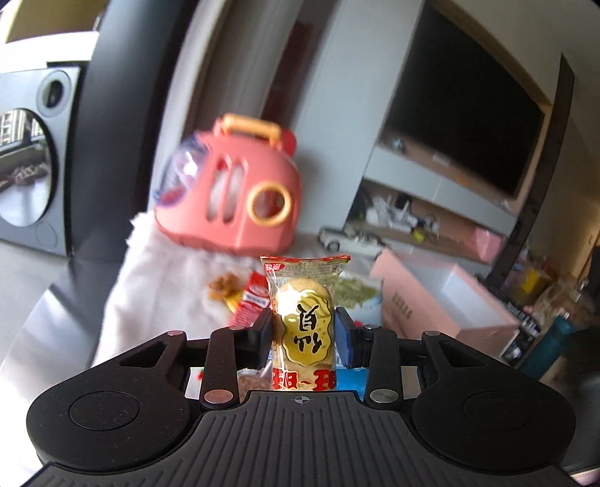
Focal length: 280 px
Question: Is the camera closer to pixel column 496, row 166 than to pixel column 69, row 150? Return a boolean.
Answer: False

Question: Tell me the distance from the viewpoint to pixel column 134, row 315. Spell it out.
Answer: Twenty-four centimetres.

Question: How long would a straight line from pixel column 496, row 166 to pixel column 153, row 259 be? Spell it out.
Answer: Two hundred forty-seven centimetres.

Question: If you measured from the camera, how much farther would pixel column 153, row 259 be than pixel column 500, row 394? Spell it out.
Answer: Twenty-seven centimetres.

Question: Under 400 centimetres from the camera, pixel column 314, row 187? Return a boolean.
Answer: True

